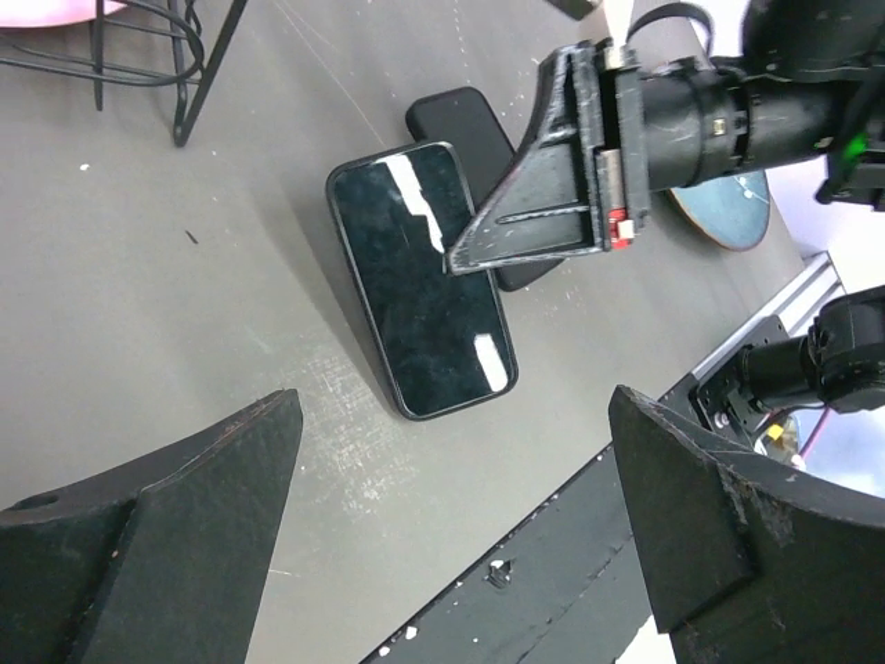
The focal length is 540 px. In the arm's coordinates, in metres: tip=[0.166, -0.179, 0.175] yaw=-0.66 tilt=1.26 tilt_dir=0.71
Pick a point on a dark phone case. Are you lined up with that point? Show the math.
Dark phone case: pixel (459, 118)
Going straight down, the gripper lands at: (288, 455)
Error right in the picture ≈ 0.094 m
Error up in the picture ≈ 0.244 m
Picture right, in the arm's axes = (cos(yaw), sin(yaw)) = (cos(-0.66), sin(-0.66)) = (0.790, -0.613)
Picture up, in the arm's axes = (-sin(yaw), cos(yaw)) = (0.613, 0.790)
Move = error right × picture right + error up × picture up = 0.094 × (0.790, -0.613) + 0.244 × (0.613, 0.790) = (0.224, 0.135) m
New position = tip + move = (0.166, -0.179) + (0.224, 0.135) = (0.390, -0.044) m
Distance to move = √(0.224² + 0.135²) = 0.262 m
Lined up (within 0.02 m)? 0.262 ≥ 0.02, so no
